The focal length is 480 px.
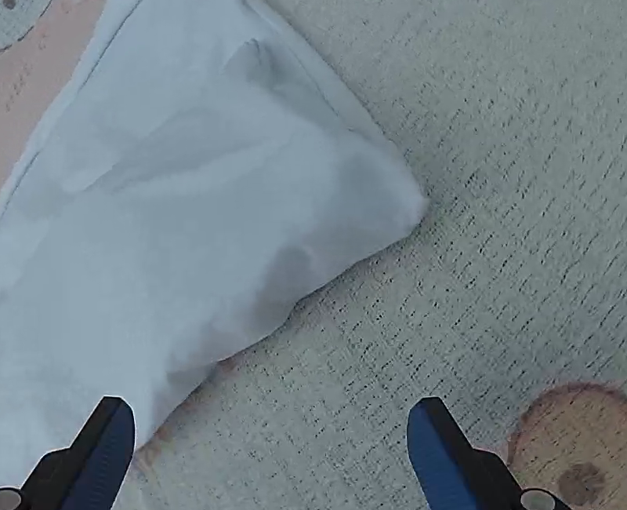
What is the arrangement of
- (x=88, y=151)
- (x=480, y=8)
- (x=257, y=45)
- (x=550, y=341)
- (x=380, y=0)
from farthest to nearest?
(x=88, y=151)
(x=257, y=45)
(x=380, y=0)
(x=480, y=8)
(x=550, y=341)

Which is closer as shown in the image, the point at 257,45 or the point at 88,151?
the point at 257,45

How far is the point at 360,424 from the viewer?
130 mm

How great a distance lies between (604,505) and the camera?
89 mm

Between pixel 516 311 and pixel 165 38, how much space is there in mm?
210

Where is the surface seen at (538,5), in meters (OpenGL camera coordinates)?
(0.066, 0.072, -0.115)

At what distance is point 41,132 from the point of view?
303 mm

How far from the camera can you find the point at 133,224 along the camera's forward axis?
7.10 inches

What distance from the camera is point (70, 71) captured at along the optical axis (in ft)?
0.977

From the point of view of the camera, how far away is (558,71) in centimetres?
11.1

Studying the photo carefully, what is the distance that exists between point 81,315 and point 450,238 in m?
0.156

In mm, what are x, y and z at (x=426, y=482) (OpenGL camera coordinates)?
(25, -49, -95)

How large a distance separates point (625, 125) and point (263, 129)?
112 millimetres

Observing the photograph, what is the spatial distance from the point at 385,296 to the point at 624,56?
9.5cm

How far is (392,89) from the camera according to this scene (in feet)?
0.465

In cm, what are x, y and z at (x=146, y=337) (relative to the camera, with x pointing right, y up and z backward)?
(-6.1, -3.0, -16.7)

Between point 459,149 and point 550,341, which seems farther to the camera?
point 459,149

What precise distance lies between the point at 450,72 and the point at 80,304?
172 millimetres

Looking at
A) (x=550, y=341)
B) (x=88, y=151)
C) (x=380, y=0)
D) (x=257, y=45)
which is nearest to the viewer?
(x=550, y=341)

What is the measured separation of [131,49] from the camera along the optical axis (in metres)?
0.243

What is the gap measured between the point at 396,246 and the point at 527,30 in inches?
2.93

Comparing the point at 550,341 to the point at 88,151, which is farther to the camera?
the point at 88,151

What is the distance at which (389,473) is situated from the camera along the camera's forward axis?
123 mm
